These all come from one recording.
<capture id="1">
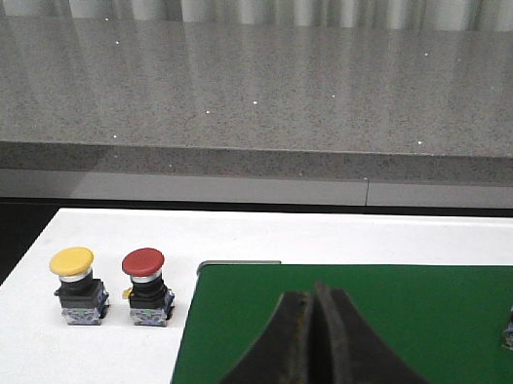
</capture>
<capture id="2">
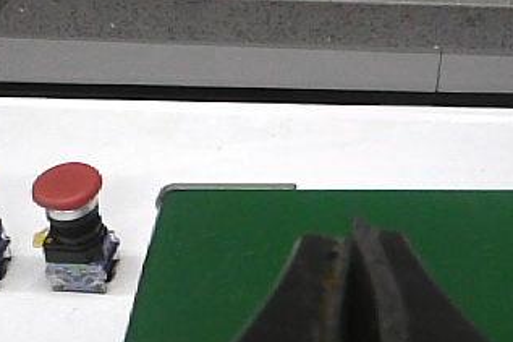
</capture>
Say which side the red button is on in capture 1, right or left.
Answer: left
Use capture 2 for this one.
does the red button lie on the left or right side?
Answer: left
